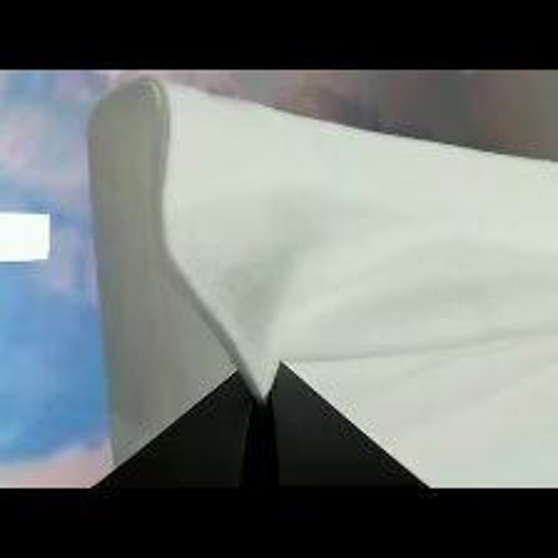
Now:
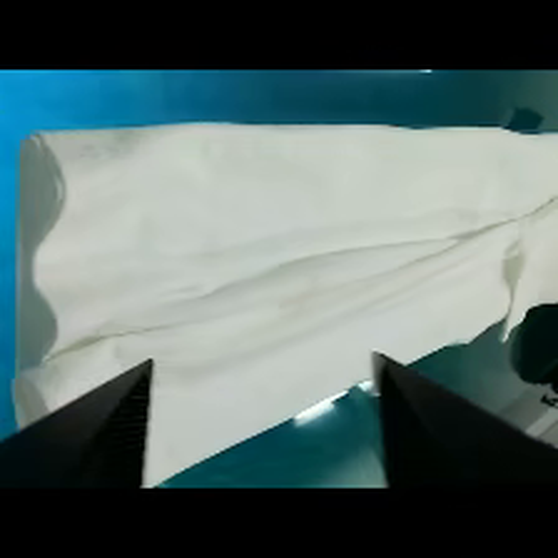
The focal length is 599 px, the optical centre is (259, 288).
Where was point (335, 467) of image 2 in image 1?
out of view
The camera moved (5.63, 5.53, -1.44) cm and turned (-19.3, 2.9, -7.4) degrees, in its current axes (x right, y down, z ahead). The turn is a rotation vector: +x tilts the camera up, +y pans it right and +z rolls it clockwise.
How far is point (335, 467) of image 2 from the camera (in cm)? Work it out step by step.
Same point in image 1: out of view, so can't triangulate
Estimated depth ≈ 47.1 cm
